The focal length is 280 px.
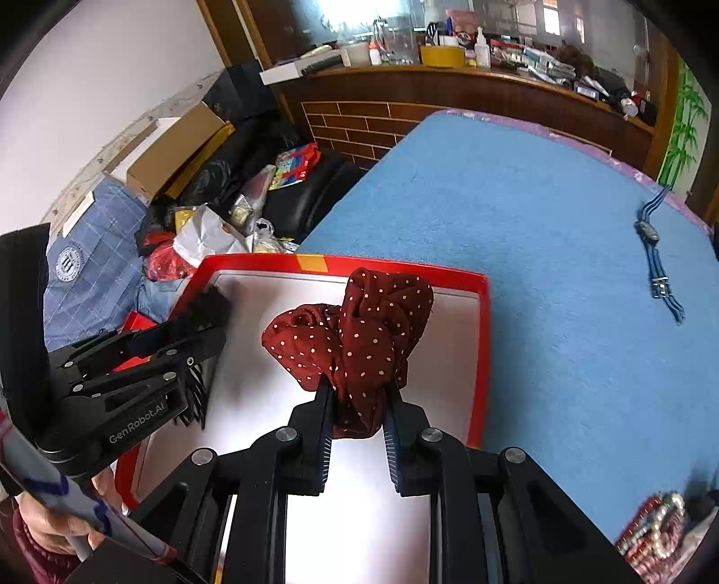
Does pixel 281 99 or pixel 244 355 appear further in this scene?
pixel 281 99

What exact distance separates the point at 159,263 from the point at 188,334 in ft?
2.329

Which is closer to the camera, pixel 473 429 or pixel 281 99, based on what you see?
pixel 473 429

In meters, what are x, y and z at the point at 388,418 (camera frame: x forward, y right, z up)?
(0.096, 0.012, -0.040)

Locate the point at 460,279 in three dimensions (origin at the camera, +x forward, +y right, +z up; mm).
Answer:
(187, 76, 22)

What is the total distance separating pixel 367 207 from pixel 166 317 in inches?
27.80

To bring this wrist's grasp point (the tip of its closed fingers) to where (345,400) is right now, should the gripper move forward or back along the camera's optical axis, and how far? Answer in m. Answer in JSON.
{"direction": "back", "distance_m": 0.023}

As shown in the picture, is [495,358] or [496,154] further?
[496,154]

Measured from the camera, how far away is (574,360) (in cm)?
16.2

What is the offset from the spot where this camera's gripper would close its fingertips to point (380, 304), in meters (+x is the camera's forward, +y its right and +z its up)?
(-0.003, 0.011, 0.039)

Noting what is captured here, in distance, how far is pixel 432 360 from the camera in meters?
0.181

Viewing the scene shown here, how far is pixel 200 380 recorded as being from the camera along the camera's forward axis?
0.632ft

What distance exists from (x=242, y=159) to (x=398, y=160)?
648 millimetres

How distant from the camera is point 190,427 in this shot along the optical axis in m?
0.187

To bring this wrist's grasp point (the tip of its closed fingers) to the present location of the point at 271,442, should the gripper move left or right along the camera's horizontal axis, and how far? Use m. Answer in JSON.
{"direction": "left", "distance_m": 0.025}

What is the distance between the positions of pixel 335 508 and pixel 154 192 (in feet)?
2.815

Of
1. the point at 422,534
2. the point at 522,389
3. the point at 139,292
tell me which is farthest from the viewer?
the point at 139,292

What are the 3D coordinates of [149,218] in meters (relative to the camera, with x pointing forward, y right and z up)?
(0.703, -0.691, 0.311)

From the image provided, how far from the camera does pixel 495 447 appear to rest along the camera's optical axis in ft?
0.489

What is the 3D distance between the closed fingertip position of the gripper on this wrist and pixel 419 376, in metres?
0.064

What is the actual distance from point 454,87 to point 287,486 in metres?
0.739

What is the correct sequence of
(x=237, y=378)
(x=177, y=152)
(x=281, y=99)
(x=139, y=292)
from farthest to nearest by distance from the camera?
(x=281, y=99)
(x=139, y=292)
(x=177, y=152)
(x=237, y=378)

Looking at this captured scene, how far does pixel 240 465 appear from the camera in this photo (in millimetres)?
67

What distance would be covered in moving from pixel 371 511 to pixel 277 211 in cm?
84.0

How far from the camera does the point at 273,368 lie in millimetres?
201

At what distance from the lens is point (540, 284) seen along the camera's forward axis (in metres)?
0.202

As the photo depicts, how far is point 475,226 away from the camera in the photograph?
251mm
